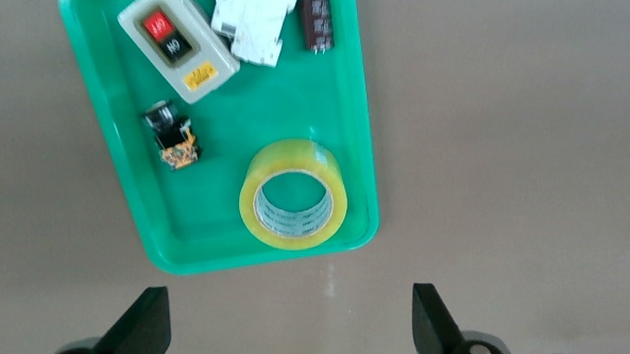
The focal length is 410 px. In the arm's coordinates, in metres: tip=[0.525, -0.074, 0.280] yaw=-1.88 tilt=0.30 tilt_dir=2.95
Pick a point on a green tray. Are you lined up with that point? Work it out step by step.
Green tray: pixel (311, 98)
Spot straight below the gripper: (297, 92)
Gap right in the picture ≈ 0.015 m
Gap up in the picture ≈ -0.007 m
Picture right, in the arm's axes = (cos(yaw), sin(yaw)) = (cos(-1.88), sin(-1.88)) = (-0.304, -0.953)
Picture up, in the arm's axes = (-sin(yaw), cos(yaw)) = (0.953, -0.304)
Move = gap right · picture right + gap up · picture up = 0.015 · (-0.304, -0.953) + (-0.007) · (0.953, -0.304) = (-0.011, -0.012) m
New position = tip + move = (0.525, -0.074) + (-0.011, -0.012) = (0.514, -0.086) m
Distance to move = √((-0.011)² + (-0.012)²) = 0.016 m
Lined up (within 0.02 m)? 0.016 < 0.02, so yes
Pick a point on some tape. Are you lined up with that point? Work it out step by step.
Tape: pixel (284, 229)
Spot straight below the gripper: (297, 92)
Gap right in the picture ≈ -0.019 m
Gap up in the picture ≈ -0.141 m
Picture right, in the arm's axes = (cos(yaw), sin(yaw)) = (cos(-1.88), sin(-1.88)) = (-0.304, -0.953)
Picture up, in the arm's axes = (-sin(yaw), cos(yaw)) = (0.953, -0.304)
Move = gap right · picture right + gap up · picture up = -0.019 · (-0.304, -0.953) + (-0.141) · (0.953, -0.304) = (-0.129, 0.061) m
New position = tip + move = (0.525, -0.074) + (-0.129, 0.061) = (0.396, -0.013) m
Distance to move = √((-0.129)² + 0.061²) = 0.143 m
Lined up (within 0.02 m)? 0.143 ≥ 0.02, so no
